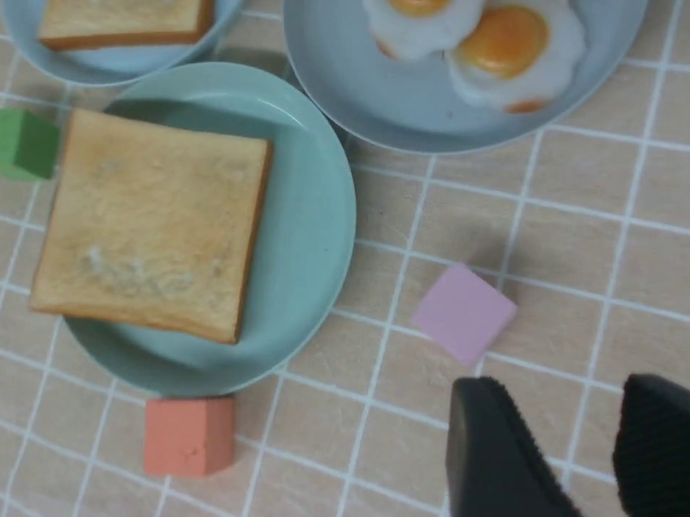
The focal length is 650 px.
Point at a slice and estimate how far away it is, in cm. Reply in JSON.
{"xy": [160, 192], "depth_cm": 36.1}
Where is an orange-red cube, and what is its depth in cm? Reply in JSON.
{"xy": [189, 440], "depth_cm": 32.6}
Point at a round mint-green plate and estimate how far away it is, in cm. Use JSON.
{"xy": [221, 98], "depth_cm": 38.7}
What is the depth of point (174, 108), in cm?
39.7
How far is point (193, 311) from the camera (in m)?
0.35
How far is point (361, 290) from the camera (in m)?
0.34
